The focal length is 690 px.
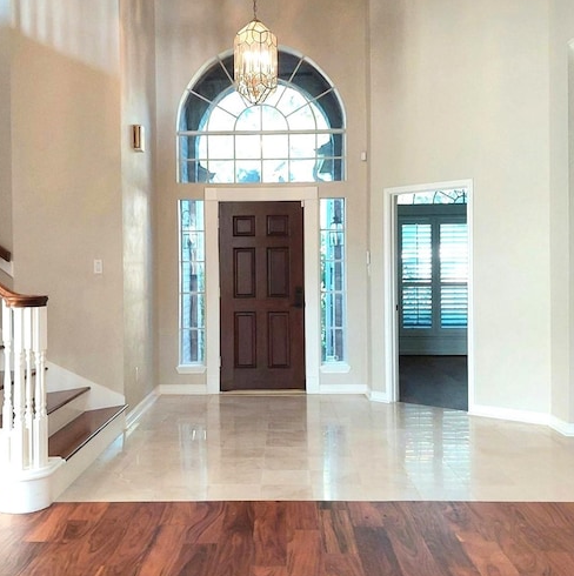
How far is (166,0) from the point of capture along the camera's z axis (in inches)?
279

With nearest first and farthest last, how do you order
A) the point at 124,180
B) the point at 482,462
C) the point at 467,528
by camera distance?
the point at 467,528, the point at 482,462, the point at 124,180

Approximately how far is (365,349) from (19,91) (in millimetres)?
4191

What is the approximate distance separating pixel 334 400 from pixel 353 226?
1.80m

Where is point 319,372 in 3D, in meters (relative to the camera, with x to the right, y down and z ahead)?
(0.33, 0.88, 7.27)

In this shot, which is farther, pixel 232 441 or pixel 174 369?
pixel 174 369

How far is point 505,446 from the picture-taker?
5.02 meters

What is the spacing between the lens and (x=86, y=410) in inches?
207

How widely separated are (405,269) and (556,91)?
5.02 meters

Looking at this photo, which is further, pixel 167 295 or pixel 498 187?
pixel 167 295

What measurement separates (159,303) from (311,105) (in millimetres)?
2636

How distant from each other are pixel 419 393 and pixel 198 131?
3.60 m

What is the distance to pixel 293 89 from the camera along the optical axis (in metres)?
7.26

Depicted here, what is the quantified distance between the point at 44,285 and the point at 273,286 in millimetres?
2747

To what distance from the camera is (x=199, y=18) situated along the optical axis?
7.11 metres

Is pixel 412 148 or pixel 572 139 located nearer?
pixel 572 139

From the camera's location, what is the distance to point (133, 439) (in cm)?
520

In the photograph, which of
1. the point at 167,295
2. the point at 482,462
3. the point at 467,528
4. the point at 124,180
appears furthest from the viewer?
the point at 167,295

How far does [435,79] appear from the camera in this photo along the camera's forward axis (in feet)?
20.7

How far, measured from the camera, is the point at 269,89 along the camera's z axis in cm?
614

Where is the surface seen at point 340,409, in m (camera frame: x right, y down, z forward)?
(0.49, 1.11, 6.40)

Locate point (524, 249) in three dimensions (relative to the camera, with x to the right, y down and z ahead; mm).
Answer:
(1959, -319, 5804)

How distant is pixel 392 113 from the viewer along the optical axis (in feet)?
22.0
